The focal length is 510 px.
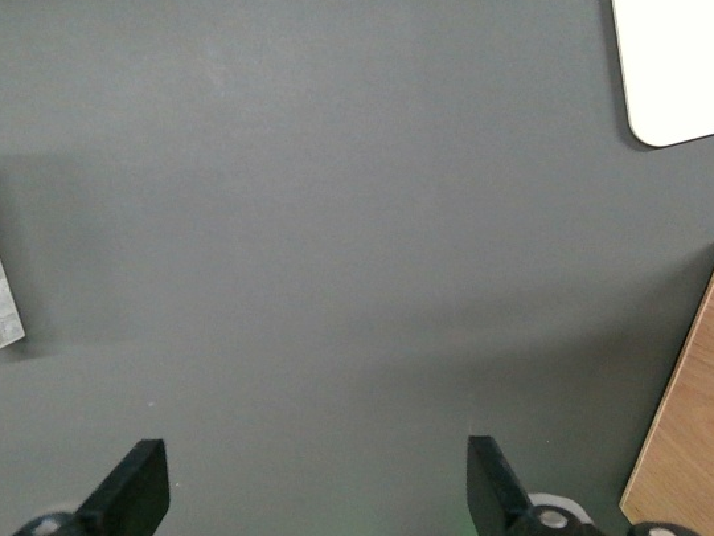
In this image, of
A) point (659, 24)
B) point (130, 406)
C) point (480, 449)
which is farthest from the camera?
point (130, 406)

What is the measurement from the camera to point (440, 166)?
0.56 metres

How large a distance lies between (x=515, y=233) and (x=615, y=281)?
0.13m

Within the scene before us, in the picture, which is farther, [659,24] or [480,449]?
[659,24]

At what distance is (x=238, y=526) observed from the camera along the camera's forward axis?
25.76 inches

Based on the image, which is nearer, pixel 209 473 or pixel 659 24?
pixel 659 24

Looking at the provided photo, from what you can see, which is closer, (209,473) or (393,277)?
(393,277)

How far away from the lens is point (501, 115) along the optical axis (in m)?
0.55

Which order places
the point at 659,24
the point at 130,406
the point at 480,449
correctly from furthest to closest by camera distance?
the point at 130,406 > the point at 659,24 > the point at 480,449

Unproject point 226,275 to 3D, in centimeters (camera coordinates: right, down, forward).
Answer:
(-15.0, 0.9, 58.8)

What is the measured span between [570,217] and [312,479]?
44.1cm

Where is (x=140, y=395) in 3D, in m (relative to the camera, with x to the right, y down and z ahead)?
(-0.264, 0.155, 0.619)

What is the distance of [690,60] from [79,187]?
0.67 meters

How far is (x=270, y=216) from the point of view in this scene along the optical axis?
0.57m

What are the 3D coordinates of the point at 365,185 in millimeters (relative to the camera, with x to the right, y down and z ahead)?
(10, -90, 566)

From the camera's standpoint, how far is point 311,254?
0.58 m

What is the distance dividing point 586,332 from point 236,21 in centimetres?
51.7

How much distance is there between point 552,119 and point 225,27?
1.172ft

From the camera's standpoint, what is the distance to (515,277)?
0.58 m

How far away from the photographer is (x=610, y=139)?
0.55 metres

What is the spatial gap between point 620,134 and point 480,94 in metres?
0.16

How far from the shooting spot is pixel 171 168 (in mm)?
565

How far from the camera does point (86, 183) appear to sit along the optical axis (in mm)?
569
